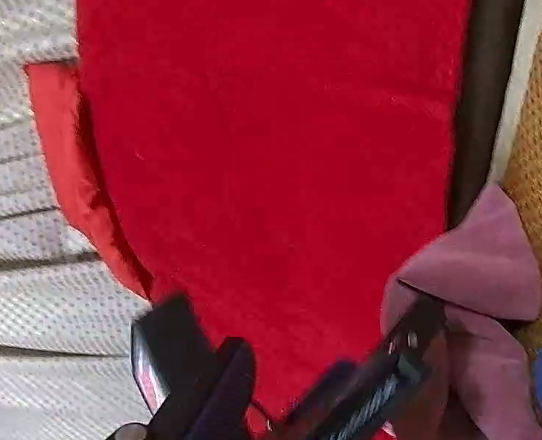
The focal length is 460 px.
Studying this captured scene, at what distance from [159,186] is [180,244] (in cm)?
9.6

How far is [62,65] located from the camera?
2.383 ft

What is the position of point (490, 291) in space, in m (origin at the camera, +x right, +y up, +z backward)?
(0.108, -0.037, -0.207)

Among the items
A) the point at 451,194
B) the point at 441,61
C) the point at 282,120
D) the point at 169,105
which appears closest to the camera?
the point at 441,61

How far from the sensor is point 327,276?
0.502 metres

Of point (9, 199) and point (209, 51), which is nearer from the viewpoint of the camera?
point (209, 51)

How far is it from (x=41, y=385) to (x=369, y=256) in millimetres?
1270

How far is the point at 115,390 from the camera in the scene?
1.271 metres

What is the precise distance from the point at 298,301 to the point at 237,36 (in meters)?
0.324

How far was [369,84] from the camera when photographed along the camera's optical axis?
336mm

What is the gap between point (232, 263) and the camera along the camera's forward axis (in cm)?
60.4

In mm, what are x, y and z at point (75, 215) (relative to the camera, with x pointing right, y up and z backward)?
(-418, 9, -901)

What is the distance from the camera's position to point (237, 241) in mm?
569

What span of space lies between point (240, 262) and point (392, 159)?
0.287 meters

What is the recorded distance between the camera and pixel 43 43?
2.516 ft

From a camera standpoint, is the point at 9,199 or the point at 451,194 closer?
the point at 451,194

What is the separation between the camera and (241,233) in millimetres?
555
